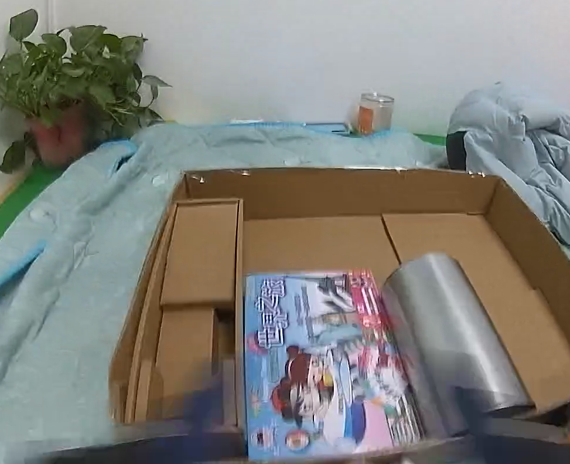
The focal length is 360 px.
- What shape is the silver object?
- It is a cylinder.
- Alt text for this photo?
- An open cardboard box holding a colourful printed package and a silver cylinder sits on a pale blue-green cloth.
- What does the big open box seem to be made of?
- It seems to be made of brown cardboard.
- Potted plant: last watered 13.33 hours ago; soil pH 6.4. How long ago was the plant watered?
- 13.33 hours ago
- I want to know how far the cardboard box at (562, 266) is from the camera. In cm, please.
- 37.0 centimeters
